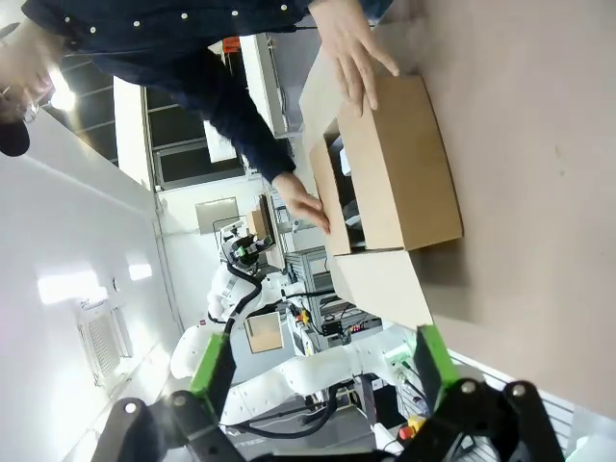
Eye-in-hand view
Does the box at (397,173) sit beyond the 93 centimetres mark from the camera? No.
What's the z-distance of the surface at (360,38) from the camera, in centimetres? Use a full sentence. The surface at (360,38) lies at roughly 39.0 centimetres from the camera.
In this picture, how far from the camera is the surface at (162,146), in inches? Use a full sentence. Looking through the camera, the surface at (162,146) is about 199.1 inches away.
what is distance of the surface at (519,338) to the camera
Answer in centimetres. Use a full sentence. The estimated depth of the surface at (519,338) from the camera is 38.0 centimetres.
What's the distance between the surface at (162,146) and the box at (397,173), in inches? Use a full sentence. The real-world distance between the surface at (162,146) and the box at (397,173) is approximately 212.6 inches.
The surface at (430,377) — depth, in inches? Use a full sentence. The surface at (430,377) lies at roughly 4.5 inches from the camera.
